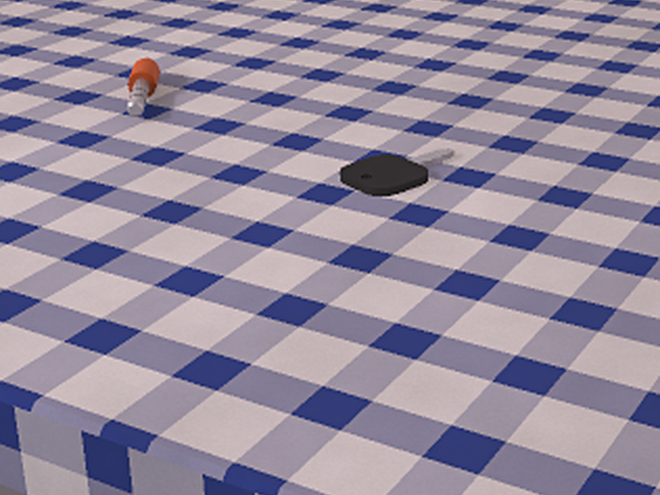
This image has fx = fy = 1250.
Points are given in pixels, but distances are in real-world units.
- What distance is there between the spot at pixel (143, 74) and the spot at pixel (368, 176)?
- 130 millimeters
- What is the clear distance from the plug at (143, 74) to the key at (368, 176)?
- 96 millimeters
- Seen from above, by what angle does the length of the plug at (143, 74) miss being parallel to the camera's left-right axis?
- 87°
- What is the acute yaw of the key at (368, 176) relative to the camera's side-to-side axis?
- 38°
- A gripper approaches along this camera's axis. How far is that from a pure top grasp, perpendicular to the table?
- 64°
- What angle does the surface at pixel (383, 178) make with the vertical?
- 88°
